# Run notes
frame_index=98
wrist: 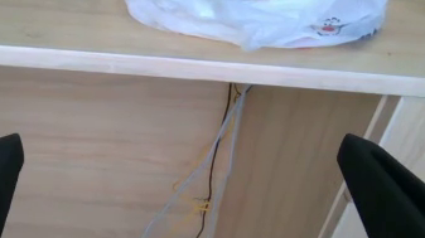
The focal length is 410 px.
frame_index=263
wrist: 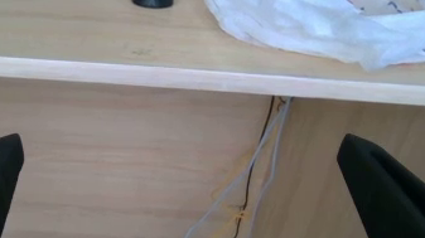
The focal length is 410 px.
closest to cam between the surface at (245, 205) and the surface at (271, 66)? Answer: the surface at (271, 66)
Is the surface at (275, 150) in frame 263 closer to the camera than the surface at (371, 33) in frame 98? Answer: nope
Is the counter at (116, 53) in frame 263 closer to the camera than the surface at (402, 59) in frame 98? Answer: yep
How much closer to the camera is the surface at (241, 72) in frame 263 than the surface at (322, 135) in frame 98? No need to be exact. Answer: 6 in
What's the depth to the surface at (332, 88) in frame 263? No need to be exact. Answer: roughly 16 in
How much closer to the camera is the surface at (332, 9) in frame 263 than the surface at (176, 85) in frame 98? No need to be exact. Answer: 21 in
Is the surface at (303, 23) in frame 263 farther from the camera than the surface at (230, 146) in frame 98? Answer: nope
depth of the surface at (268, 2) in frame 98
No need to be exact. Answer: roughly 14 in
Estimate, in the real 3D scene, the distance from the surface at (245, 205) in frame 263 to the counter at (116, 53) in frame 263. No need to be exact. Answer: roughly 30 in
